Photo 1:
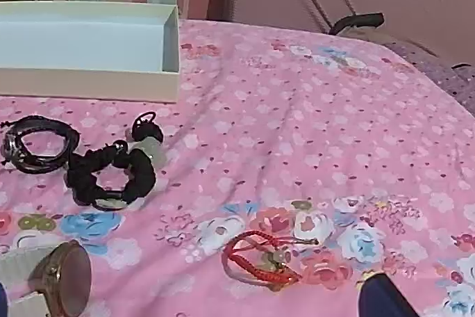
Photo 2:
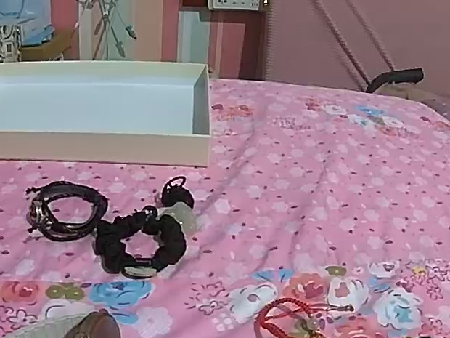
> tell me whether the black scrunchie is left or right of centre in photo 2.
Left
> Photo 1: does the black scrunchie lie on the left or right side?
Left
